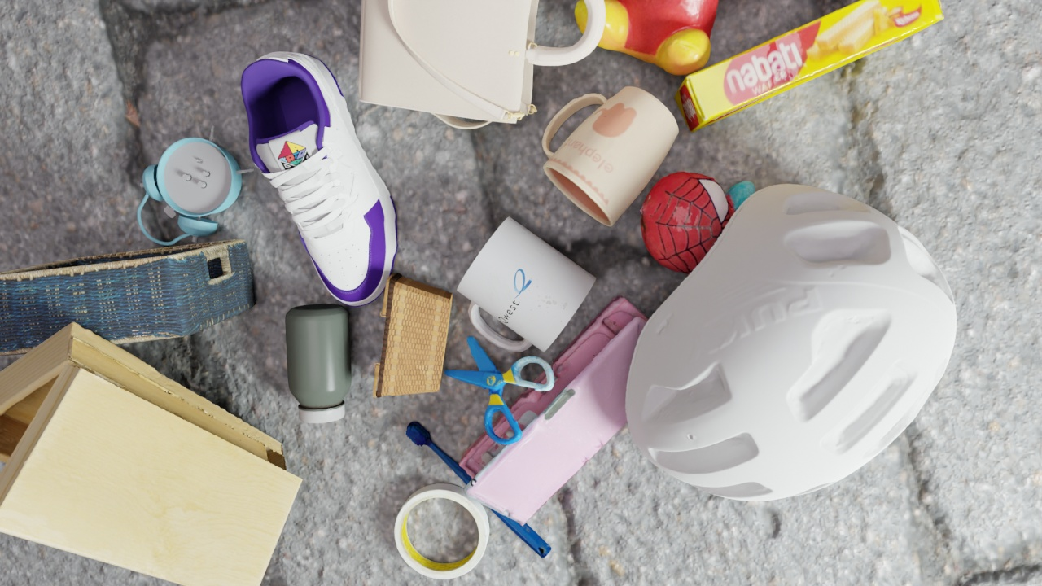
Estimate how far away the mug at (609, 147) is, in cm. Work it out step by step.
Opposite edges: (651, 94), (567, 198)
Physical size across the line of sight ≈ 12.0 cm
Size in the image = √((651 − 567)² + (198 − 94)²) = 134 px
Focal length ≈ 750 px
Depth = focal length × physical size ÷ size in the image = 750 × 12.0 ÷ 134 = 67.2 cm
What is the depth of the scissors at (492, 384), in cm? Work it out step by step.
Opposite edges: (467, 337), (551, 390)
Physical size across the line of sight ≈ 9.2 cm
Size in the image = √((551 − 467)² + (390 − 337)²) = 99 px
Depth = focal length × physical size ÷ size in the image = 750 × 9.2 ÷ 99 = 69.7 cm
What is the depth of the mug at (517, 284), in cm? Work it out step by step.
Opposite edges: (474, 259), (566, 325)
Physical size across the line of sight ≈ 10.5 cm
Size in the image = √((566 − 474)² + (325 − 259)²) = 113 px
Depth = focal length × physical size ÷ size in the image = 750 × 10.5 ÷ 113 = 69.7 cm
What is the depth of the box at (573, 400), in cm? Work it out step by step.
Opposite edges: (645, 319), (471, 497)
Physical size across the line of sight ≈ 23.1 cm
Size in the image = √((645 − 471)² + (497 − 319)²) = 249 px
Depth = focal length × physical size ÷ size in the image = 750 × 23.1 ÷ 249 = 69.6 cm
